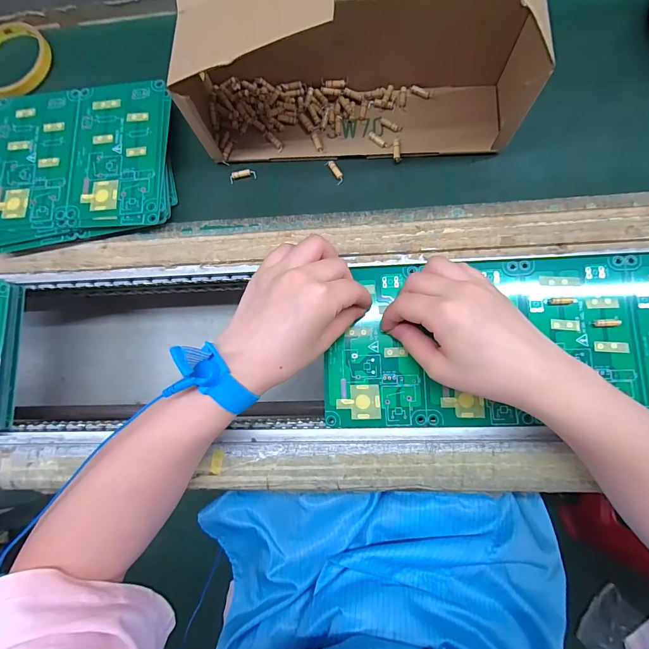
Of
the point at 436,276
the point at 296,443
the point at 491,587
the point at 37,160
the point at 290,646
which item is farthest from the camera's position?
the point at 491,587

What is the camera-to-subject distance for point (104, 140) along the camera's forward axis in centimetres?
32.1

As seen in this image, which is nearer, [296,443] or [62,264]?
[296,443]

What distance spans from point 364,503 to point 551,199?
14.61 inches

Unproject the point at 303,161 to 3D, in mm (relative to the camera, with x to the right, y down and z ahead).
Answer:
(-19, -147, 319)

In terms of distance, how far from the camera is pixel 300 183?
319 millimetres

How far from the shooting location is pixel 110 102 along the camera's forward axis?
0.330m

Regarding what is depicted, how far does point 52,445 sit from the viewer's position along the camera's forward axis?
0.310m

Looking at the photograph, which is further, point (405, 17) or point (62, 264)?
point (62, 264)

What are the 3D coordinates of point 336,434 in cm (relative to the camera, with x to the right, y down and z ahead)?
(1.0, 9.2, 29.5)

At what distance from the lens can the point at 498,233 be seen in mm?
297

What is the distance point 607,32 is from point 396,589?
22.18 inches

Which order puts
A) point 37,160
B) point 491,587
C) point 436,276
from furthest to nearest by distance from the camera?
point 491,587
point 37,160
point 436,276

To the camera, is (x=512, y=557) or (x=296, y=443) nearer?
(x=296, y=443)

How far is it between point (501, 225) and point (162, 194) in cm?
29.5

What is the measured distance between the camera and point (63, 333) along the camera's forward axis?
0.462 m

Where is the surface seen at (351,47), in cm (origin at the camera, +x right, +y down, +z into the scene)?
(2.3, -23.4, 29.8)

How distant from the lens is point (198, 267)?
1.056ft

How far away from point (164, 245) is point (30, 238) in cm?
11.9

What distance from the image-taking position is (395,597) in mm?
365

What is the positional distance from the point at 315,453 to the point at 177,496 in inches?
4.37

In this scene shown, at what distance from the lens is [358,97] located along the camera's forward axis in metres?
0.316

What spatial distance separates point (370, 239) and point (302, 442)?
181 millimetres
